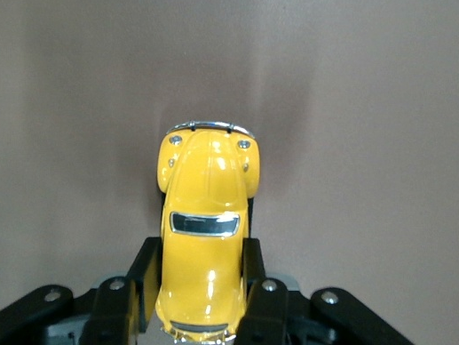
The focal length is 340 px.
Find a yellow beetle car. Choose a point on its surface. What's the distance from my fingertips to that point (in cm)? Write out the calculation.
Where the fingertips would meet: pixel (204, 258), depth ≈ 16.4 cm
Yellow beetle car: pixel (209, 158), depth ≈ 15.1 cm
Ahead = object depth − fingertip depth = 15.1 − 16.4 = -1.3 cm
Right of the fingertips ≈ 0.3 cm
Down from the fingertips ≈ -4.9 cm
Total distance = √(ahead² + right² + down²) = √((-1.3)² + 0.3² + (-4.9)²) = 5.1 cm
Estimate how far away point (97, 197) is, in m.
0.173
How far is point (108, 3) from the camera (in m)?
0.160
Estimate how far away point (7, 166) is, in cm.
16.9
